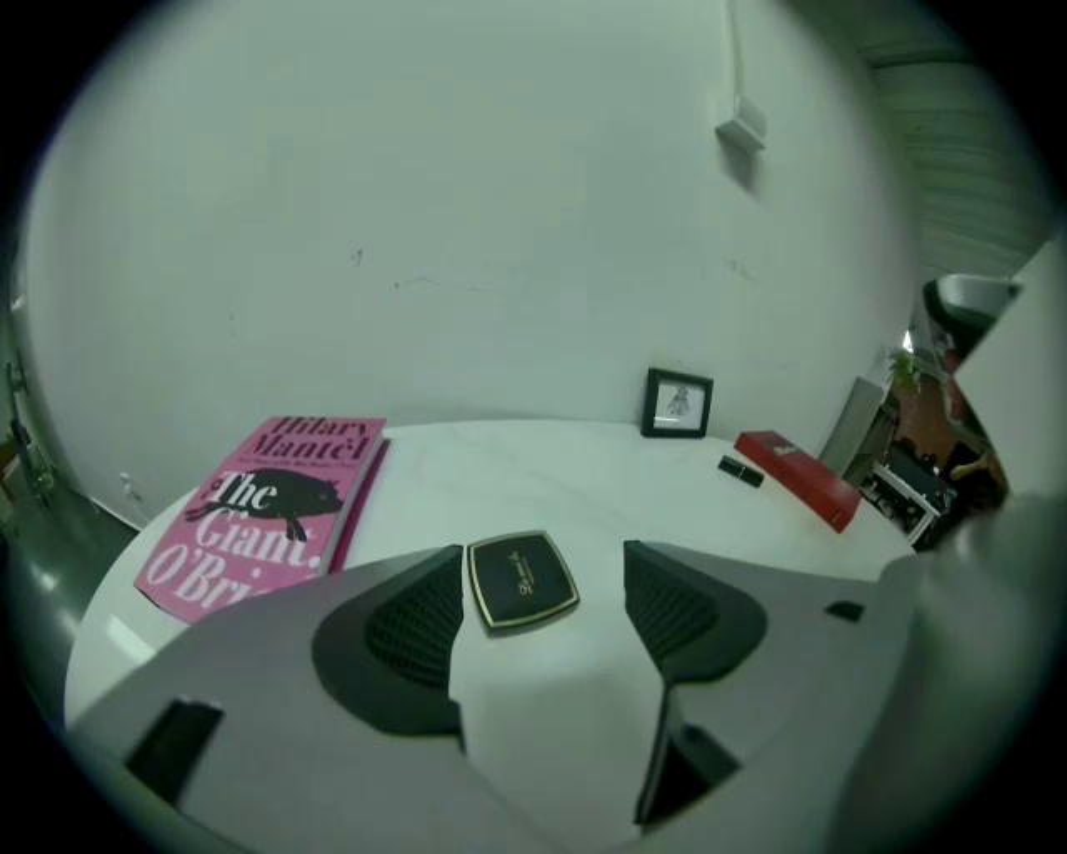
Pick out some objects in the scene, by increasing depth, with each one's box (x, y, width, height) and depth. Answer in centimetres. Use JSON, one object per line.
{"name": "small black object", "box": [468, 532, 111, 98], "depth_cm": 15.0}
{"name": "small black object", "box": [719, 455, 46, 32], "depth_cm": 34.0}
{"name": "black picture frame", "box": [640, 369, 74, 70], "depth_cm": 38.6}
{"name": "small black object", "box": [640, 369, 74, 70], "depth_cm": 41.1}

